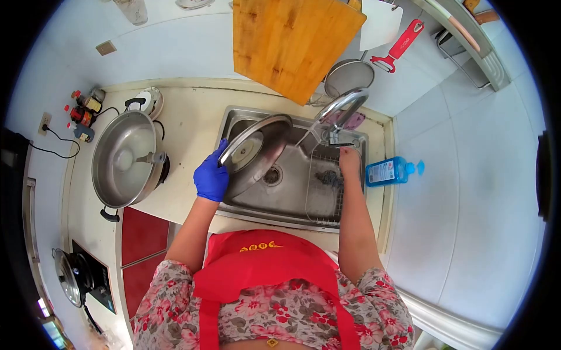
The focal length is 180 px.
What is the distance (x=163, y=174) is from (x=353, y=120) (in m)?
0.79

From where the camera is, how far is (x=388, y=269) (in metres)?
0.53

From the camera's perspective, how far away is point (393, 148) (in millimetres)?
655

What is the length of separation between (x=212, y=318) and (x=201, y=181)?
28.0 cm

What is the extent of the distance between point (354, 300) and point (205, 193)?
34.9cm

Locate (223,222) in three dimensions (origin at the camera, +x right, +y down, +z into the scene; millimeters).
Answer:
(-182, 159, 593)

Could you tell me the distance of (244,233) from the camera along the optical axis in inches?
19.39

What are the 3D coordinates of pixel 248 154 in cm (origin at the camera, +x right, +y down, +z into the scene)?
(-8.6, -7.1, 56.8)

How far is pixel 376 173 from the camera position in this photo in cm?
60.5

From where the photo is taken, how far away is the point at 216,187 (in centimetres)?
36.2

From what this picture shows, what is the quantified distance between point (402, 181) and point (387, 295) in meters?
0.45

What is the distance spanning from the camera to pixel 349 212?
0.43 m

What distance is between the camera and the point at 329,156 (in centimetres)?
75.5

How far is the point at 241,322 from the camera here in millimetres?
168

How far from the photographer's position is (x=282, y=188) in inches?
33.89

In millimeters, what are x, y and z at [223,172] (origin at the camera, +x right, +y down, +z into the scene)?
(-112, -10, 377)

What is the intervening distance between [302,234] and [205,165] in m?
0.42

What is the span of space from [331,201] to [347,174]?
1.249 feet
